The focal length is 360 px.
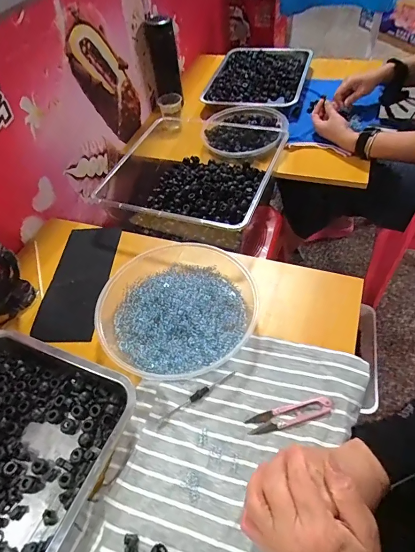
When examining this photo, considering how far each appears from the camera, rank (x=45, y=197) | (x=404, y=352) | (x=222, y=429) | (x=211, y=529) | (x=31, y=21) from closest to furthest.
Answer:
(x=211, y=529)
(x=222, y=429)
(x=31, y=21)
(x=45, y=197)
(x=404, y=352)

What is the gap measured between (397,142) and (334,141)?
0.139m

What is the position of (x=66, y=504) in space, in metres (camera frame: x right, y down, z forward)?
(-0.153, 0.249, 0.390)

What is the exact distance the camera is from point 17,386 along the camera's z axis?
0.479m

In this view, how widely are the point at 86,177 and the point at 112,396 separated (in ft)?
1.809

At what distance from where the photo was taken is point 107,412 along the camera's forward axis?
0.438m

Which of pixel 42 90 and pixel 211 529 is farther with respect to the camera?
pixel 42 90

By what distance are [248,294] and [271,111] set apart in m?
0.575

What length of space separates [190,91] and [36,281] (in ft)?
3.257

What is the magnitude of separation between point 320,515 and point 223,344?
0.231m

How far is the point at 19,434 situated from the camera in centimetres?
44.3

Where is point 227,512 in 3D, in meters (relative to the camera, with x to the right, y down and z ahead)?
(0.021, 0.249, 0.377)

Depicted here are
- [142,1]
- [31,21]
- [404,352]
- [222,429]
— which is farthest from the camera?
[404,352]

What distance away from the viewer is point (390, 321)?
1110 millimetres

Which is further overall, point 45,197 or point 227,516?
point 45,197

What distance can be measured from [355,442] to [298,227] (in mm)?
800

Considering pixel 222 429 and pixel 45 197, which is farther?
pixel 45 197

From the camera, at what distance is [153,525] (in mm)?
378

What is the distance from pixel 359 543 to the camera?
0.959 feet

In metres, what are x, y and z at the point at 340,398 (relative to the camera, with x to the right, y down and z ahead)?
(0.163, 0.151, 0.441)

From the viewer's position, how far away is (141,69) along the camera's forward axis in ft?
3.079

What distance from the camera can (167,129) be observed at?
3.199 feet

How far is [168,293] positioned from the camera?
0.539m
